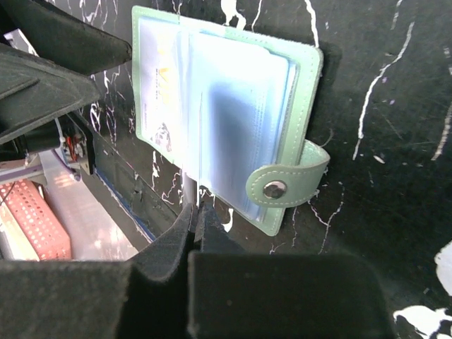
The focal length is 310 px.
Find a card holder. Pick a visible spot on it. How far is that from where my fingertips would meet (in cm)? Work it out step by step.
Where the fingertips would meet: pixel (198, 209), depth ≈ 14.9 cm
Card holder: pixel (223, 126), depth ≈ 17.8 cm
Ahead = object depth - fingertip depth = 17.8 - 14.9 = 2.9 cm
Right of the fingertips ≈ 1.3 cm
Down from the fingertips ≈ -4.4 cm
Straight-line distance = sqrt(ahead^2 + right^2 + down^2) = sqrt(2.9^2 + 1.3^2 + (-4.4)^2) = 5.4 cm
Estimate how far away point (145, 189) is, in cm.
31.7
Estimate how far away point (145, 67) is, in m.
0.224
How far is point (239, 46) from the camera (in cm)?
15.3
